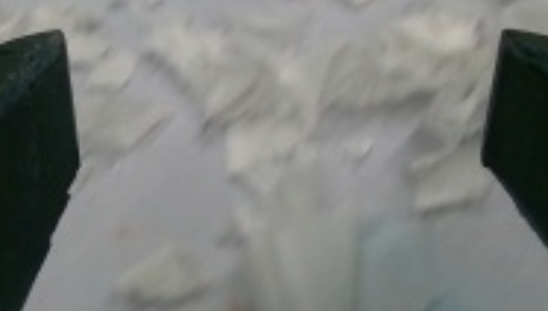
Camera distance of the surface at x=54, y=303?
0.176 m
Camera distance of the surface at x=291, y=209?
0.180 m
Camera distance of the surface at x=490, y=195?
0.174 m
